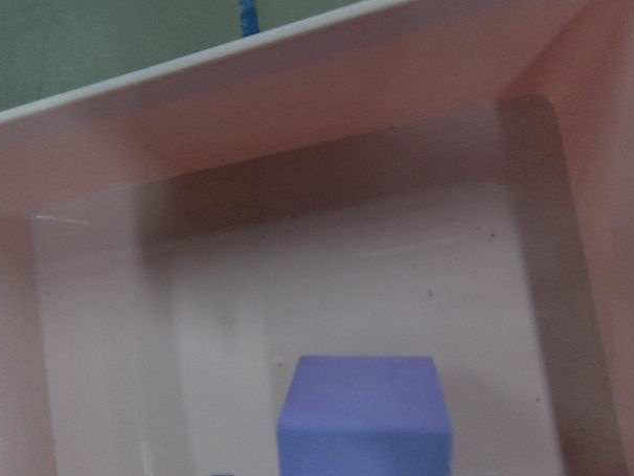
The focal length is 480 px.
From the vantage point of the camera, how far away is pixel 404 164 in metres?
0.239

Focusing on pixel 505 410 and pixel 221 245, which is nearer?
pixel 505 410

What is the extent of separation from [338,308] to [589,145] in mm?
132

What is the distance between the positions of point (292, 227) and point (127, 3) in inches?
6.81

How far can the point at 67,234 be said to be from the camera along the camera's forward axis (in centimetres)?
29.1

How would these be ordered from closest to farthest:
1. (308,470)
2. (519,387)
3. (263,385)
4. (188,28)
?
(308,470)
(519,387)
(263,385)
(188,28)

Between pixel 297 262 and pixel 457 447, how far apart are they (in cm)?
11.7

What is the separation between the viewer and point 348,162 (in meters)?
0.247

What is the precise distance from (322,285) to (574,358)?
0.119m

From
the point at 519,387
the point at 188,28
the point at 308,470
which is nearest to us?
the point at 308,470

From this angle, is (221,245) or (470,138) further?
(221,245)

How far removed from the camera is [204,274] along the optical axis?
26.6 centimetres

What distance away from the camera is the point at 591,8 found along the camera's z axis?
0.495 feet

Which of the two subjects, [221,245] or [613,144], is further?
[221,245]

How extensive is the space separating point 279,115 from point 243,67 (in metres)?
0.047

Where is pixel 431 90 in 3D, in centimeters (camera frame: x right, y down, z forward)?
(4.9, -6.3, 20.6)

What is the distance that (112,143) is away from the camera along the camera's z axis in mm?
215

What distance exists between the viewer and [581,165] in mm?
204

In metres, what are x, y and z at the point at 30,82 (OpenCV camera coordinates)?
(-0.183, -0.100, 0.305)

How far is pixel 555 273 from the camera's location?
219 millimetres

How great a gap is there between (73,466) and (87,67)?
9.43 inches

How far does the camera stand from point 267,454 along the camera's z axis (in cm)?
25.2

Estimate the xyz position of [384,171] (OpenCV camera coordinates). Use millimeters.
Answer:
(34, -33, 242)
